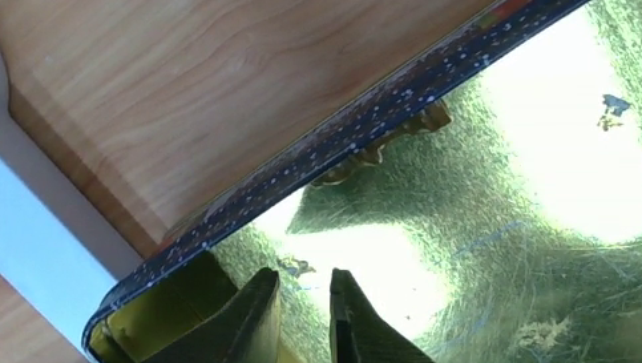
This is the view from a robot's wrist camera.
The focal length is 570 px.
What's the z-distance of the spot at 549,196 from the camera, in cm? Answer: 16.6 centimetres
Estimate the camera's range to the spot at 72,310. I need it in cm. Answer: 17.8 centimetres
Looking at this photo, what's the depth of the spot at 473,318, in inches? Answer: 7.2 inches
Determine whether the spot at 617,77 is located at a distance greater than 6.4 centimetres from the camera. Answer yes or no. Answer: yes
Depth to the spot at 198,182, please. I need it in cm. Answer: 18.0 centimetres
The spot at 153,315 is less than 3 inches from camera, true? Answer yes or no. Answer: no
